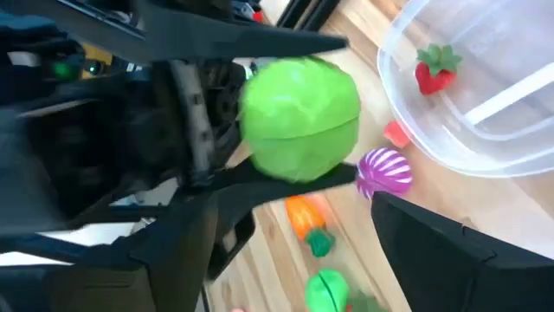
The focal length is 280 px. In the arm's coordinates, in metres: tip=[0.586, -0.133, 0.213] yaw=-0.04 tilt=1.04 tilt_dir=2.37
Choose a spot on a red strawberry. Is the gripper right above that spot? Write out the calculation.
Red strawberry: at (435, 70)
Where the gripper would land: (484, 217)
Gap right in the image ≈ -0.003 m
Gap up in the image ≈ 0.121 m
Image right, in the arm's axes = (cos(yaw), sin(yaw)) = (cos(-0.04), sin(-0.04)) = (0.999, -0.040)
Image up, in the arm's axes = (-sin(yaw), cos(yaw)) = (0.040, 0.999)
Move = gap right × image right + gap up × image up = -0.003 × (0.999, -0.040) + 0.121 × (0.040, 0.999) = (0.002, 0.121) m
Target = tip + move = (0.586, -0.133) + (0.002, 0.121) = (0.588, -0.012) m
Distance to move = √(0.002² + 0.121²) = 0.121 m
Lined up (within 0.02 m)? 0.121 ≥ 0.02, so no
